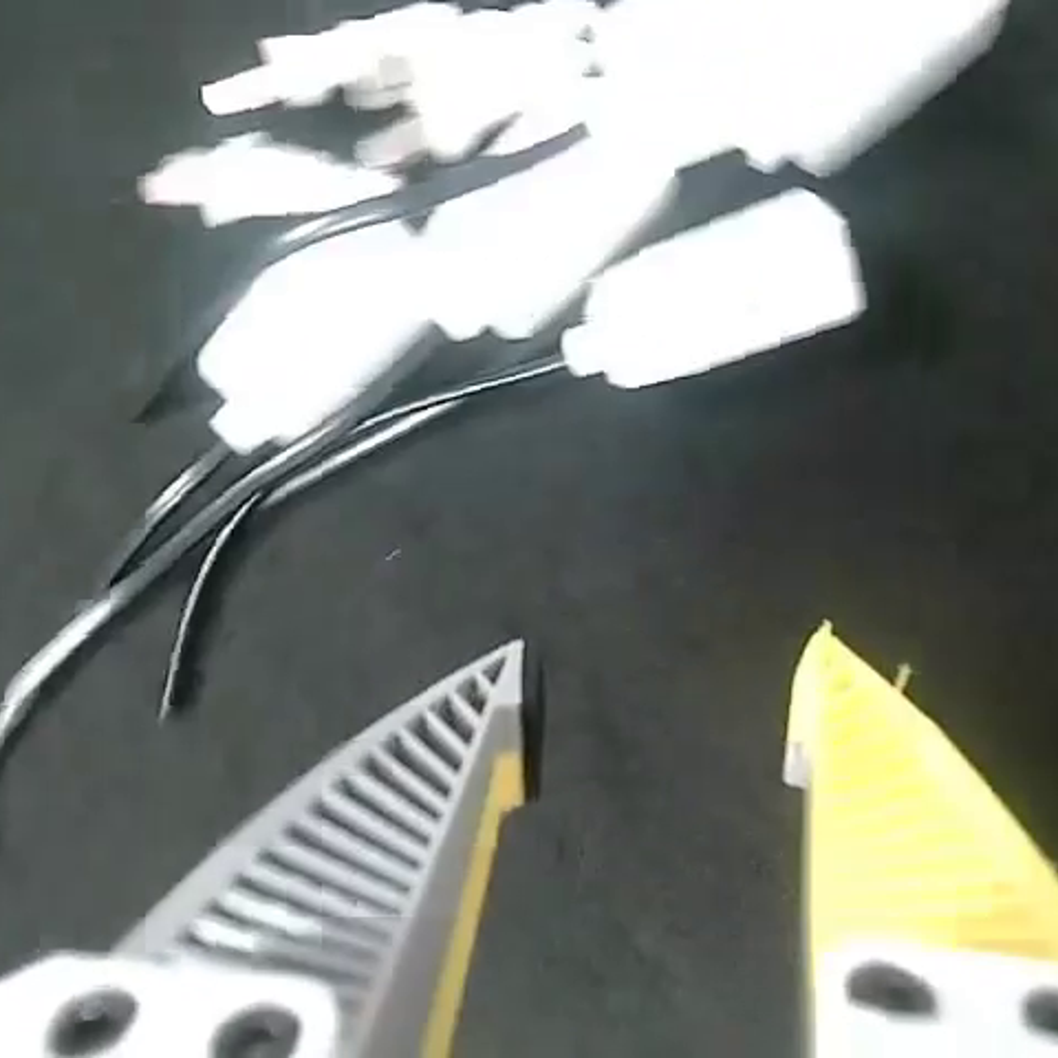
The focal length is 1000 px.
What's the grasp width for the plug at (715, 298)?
I'd put it at 2.7 cm.

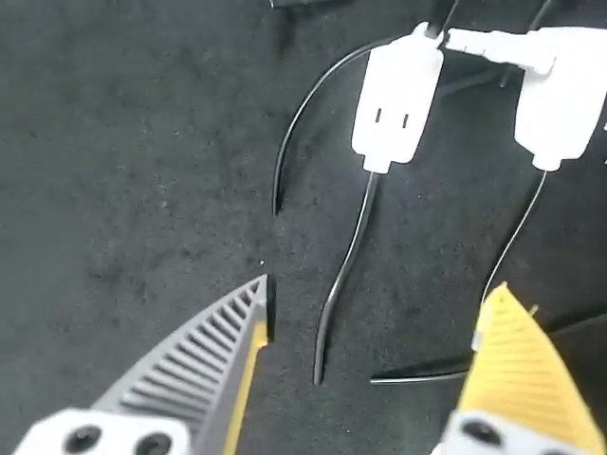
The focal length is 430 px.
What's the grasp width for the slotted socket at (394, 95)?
I'd put it at 3.1 cm.

